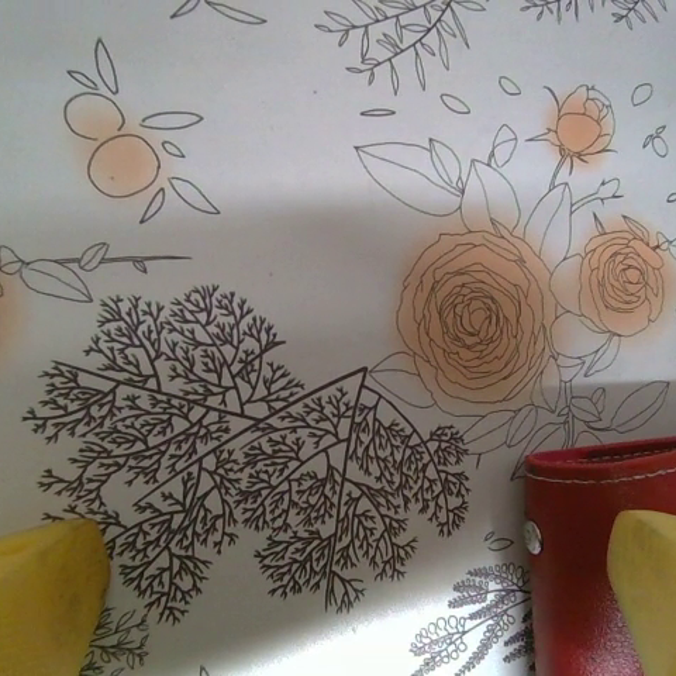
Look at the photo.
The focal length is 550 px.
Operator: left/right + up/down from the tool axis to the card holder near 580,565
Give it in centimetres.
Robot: Right 4.3cm / down 1.3cm
